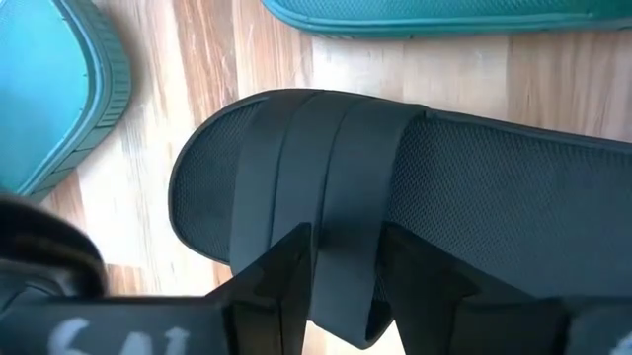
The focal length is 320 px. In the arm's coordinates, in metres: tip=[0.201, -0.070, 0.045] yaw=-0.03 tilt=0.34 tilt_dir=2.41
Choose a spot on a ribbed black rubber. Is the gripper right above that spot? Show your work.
Ribbed black rubber: at (512, 191)
Spot straight below the gripper: (348, 236)
Offset right in the picture: about 0.060 m
Offset up in the picture: about 0.012 m
Picture right, in the arm's axes = (cos(yaw), sin(yaw)) = (cos(-0.03), sin(-0.03)) = (1.000, -0.030)
Picture up, in the arm's axes = (-sin(yaw), cos(yaw)) = (0.030, 1.000)
Move = offset right * picture right + offset up * picture up = 0.060 * (1.000, -0.030) + 0.012 * (0.030, 1.000) = (0.060, 0.010) m
Goal = tip + move = (0.201, -0.070) + (0.060, 0.010) = (0.261, -0.060) m
Distance to move = sqrt(0.060^2 + 0.010^2) = 0.061 m
Lined up (within 0.02 m)? 0.061 >= 0.02, so no
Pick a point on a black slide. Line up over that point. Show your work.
Black slide: at (339, 161)
Spot straight below the gripper: (348, 236)
Offset right in the picture: about -0.003 m
Offset up in the picture: about 0.026 m
Picture right, in the arm's axes = (cos(yaw), sin(yaw)) = (cos(-0.03), sin(-0.03)) = (1.000, -0.030)
Picture up, in the arm's axes = (-sin(yaw), cos(yaw)) = (0.030, 1.000)
Move = offset right * picture right + offset up * picture up = -0.003 * (1.000, -0.030) + 0.026 * (0.030, 1.000) = (-0.002, 0.026) m
Goal = tip + move = (0.201, -0.070) + (-0.002, 0.026) = (0.199, -0.044) m
Distance to move = sqrt((-0.002)^2 + 0.026^2) = 0.026 m
Lined up already (within 0.02 m)? 0.026 >= 0.02, so no
